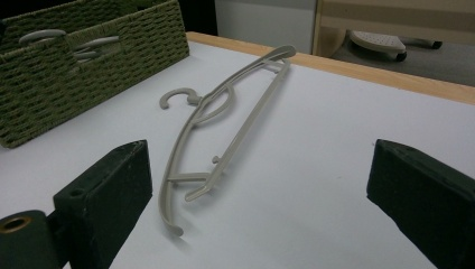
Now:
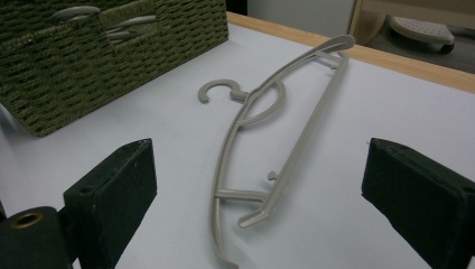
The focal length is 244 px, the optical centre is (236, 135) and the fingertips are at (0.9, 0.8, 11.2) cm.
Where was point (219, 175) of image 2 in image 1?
[172, 164]
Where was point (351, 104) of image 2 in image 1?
[290, 101]
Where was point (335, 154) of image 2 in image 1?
[273, 140]
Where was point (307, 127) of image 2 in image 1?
[248, 119]
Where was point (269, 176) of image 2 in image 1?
[213, 160]
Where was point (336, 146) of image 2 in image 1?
[275, 134]
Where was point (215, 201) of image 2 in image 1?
[167, 183]
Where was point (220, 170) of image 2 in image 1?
[173, 160]
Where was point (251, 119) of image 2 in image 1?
[203, 118]
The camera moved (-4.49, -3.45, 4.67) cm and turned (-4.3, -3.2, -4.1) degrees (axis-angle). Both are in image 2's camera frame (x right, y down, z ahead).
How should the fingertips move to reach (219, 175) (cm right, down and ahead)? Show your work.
Match in image 1: (172, 164)
Lens distortion: small
Corrected for the turn = (172, 164) rotated by (4.3, 3.2, 4.1) degrees = (185, 141)
Disparity in x = 185 − 219 = -34 px
Pixels from centre = 185 − 236 = -51 px
Depth = (focal length × move right − pixels from centre × move ahead) ÷ disparity = (244 × (-4.49) − (-51) × 4.67) ÷ (-34) = (-1095.56 − (-238.17)) ÷ (-34) = -857.39 ÷ (-34) = 25.2 cm
Right of the camera = (x − centre x) × depth ÷ focal length = (219 − 236) × 25.2 ÷ 244 = -1.8 cm
Down from the camera = (y − centre y) × depth ÷ focal length = (175 − 135) × 25.2 ÷ 244 = 4.1 cm
From the fingertips = (right, down, depth) − fingertips = (-1.8, 4.1, 25.2) − (0.9, 0.8, 11.2) = (-2.7, 3.3, 14.0) cm
Between the fingers? no
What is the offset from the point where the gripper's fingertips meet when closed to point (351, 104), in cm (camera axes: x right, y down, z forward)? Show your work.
Match in image 1: (290, 101)
Lens distortion: small
Corrected for the turn = (290, 101) rotated by (4.3, 3.2, 4.1) degrees = (308, 86)
Disparity in x = 308 − 351 = -43 px
Pixels from centre = 308 − 236 = 72 px
Depth = (focal length × move right − pixels from centre × move ahead) ÷ disparity = (244 × (-4.49) − 72 × 4.67) ÷ (-43) = (-1095.56 − 336.24) ÷ (-43) = -1431.8 ÷ (-43) = 33.3 cm
Right of the camera = (x − centre x) × depth ÷ focal length = (351 − 236) × 33.3 ÷ 244 = 15.7 cm
Down from the camera = (y − centre y) × depth ÷ focal length = (104 − 135) × 33.3 ÷ 244 = -4.2 cm
From the fingertips = (right, down, depth) − fingertips = (15.7, -4.2, 33.3) − (0.9, 0.8, 11.2) = (14.8, -5.0, 22.1) cm
Between the fingers? no
